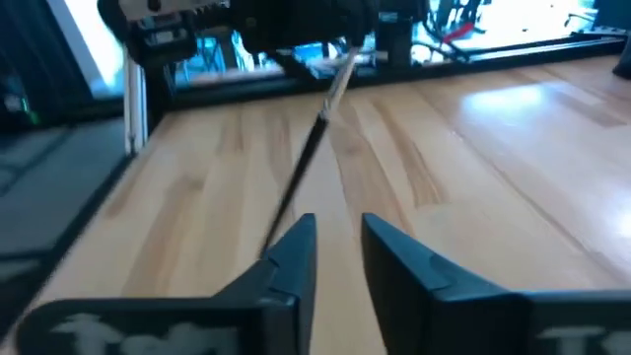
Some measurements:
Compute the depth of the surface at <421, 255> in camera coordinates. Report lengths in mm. 74 millimetres
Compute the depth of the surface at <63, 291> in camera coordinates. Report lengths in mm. 223 millimetres
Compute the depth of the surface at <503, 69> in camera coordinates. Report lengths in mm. 491 millimetres
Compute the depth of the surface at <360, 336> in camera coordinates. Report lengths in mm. 177 millimetres
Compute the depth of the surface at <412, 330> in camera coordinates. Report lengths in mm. 67 millimetres
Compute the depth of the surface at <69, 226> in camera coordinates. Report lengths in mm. 281 millimetres
